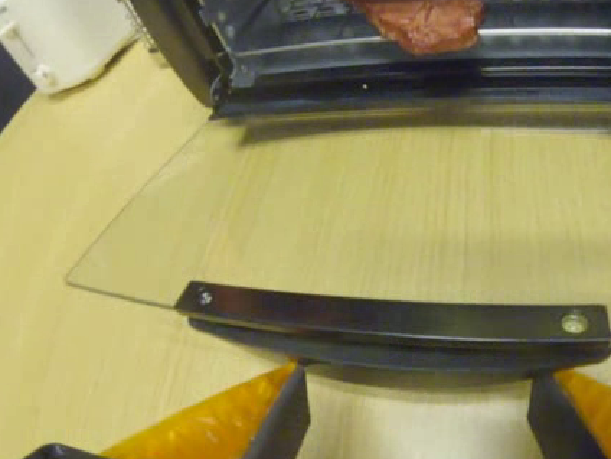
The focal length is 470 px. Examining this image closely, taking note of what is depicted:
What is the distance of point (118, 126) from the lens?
1.303 ft

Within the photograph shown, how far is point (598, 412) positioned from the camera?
3.84 inches

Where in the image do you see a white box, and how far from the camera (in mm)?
(61, 13), 400 mm

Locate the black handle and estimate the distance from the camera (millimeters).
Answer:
(397, 319), 148 millimeters

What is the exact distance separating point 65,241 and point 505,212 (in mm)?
312

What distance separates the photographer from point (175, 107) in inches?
14.88

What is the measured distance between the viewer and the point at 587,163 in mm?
210

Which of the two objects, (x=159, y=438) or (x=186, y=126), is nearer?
(x=159, y=438)

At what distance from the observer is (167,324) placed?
0.25 m

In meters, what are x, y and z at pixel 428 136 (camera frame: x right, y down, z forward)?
(0.071, -0.063, 0.261)

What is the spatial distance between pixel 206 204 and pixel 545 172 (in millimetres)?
202

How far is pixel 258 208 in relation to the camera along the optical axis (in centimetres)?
27.3

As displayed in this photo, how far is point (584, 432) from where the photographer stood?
91 millimetres

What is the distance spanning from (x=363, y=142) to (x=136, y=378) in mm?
208

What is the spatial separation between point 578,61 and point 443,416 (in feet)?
0.70

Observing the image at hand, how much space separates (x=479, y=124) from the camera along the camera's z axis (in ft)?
0.83

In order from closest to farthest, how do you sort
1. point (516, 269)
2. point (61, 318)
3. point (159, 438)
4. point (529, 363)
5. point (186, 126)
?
point (159, 438) → point (529, 363) → point (516, 269) → point (61, 318) → point (186, 126)

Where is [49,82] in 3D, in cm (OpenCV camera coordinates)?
(-32.4, -18.5, 47.2)

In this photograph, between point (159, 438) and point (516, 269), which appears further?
point (516, 269)
